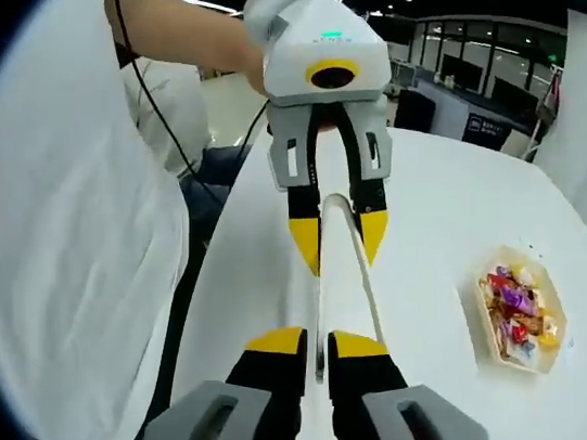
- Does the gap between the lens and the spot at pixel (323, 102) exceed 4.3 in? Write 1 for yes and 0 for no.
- 1
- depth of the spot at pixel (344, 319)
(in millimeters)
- 229 mm
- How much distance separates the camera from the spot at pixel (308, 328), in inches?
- 8.8 in
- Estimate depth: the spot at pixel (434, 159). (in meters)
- 0.487 m
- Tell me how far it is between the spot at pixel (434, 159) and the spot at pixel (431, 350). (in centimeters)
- 47.1 cm
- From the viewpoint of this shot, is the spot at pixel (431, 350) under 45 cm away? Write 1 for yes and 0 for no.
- 1
